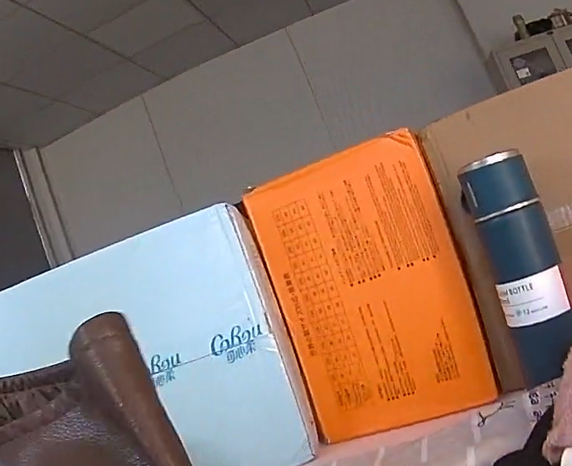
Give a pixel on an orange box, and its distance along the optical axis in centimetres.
(368, 288), 64 centimetres
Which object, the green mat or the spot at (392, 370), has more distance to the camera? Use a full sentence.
I don't see the green mat anywhere in the frame.
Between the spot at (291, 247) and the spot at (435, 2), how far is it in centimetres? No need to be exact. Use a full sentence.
The spot at (435, 2) and the spot at (291, 247) sit about 397 centimetres from each other.
